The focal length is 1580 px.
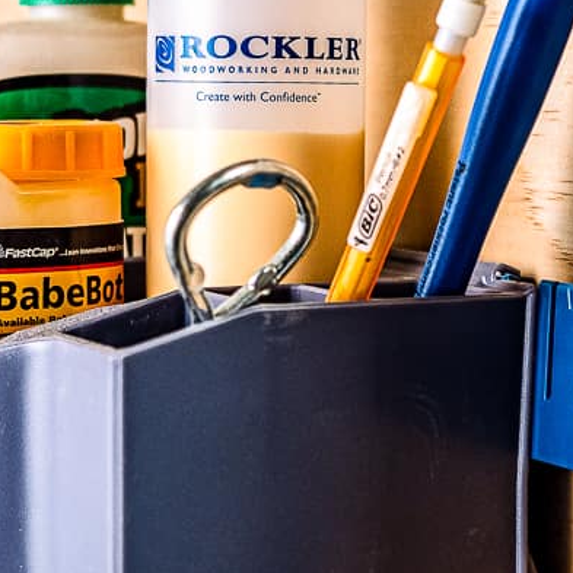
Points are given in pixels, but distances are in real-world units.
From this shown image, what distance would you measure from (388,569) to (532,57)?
0.13 m

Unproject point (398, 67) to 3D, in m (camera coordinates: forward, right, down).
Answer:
(0.48, 0.03, -0.07)

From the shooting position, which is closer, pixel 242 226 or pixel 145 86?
pixel 242 226

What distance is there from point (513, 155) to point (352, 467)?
0.28 feet

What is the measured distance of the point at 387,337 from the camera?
372 millimetres

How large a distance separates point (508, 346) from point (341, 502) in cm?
6

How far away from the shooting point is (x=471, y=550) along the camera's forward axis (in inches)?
15.6

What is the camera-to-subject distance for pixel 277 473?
14.3 inches

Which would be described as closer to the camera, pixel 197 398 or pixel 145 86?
pixel 197 398

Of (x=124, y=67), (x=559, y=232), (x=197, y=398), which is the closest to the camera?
(x=197, y=398)

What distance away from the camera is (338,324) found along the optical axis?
0.36 metres

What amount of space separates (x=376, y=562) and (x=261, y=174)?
0.10 meters

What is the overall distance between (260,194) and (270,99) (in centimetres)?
3

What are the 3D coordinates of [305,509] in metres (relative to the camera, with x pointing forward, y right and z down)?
(0.37, 0.00, 0.05)

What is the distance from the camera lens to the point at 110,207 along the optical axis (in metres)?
0.44

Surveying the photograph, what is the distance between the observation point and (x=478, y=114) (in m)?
0.38

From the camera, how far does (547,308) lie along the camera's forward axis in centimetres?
40

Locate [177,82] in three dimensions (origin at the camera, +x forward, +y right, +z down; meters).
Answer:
(0.43, -0.03, -0.06)

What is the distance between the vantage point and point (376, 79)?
1.63 feet

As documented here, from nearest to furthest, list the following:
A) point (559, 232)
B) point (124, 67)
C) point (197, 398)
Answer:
point (197, 398) < point (559, 232) < point (124, 67)

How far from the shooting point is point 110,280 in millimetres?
440

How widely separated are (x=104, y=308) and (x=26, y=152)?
0.05 metres

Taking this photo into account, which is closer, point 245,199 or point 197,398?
point 197,398
